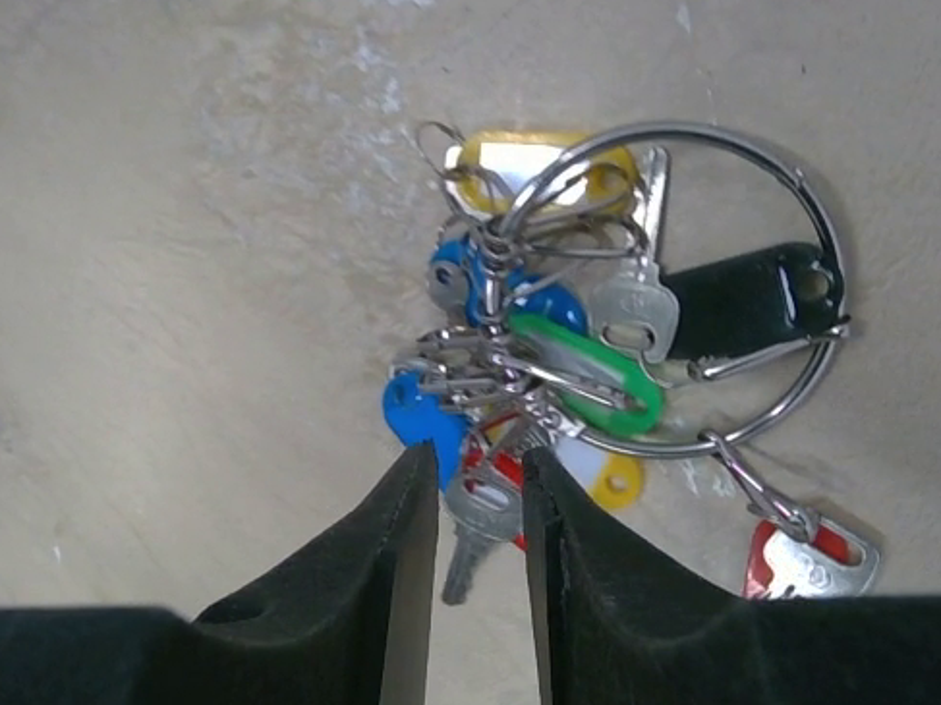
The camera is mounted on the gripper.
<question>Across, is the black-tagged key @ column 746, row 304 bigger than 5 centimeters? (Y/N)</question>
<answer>N.</answer>
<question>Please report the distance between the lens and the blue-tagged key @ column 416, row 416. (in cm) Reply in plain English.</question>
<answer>The blue-tagged key @ column 416, row 416 is at a depth of 22.9 centimeters.</answer>
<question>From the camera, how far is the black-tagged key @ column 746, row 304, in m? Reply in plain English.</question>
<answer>The distance from the camera to the black-tagged key @ column 746, row 304 is 0.179 meters.</answer>
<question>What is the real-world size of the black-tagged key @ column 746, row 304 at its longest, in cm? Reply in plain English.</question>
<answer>The true length of the black-tagged key @ column 746, row 304, not its pixel size, is 3.8 centimeters.</answer>
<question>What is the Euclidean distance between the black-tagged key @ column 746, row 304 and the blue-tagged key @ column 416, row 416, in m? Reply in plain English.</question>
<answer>Taking depth into account, the black-tagged key @ column 746, row 304 and the blue-tagged key @ column 416, row 416 are 0.100 meters apart.</answer>
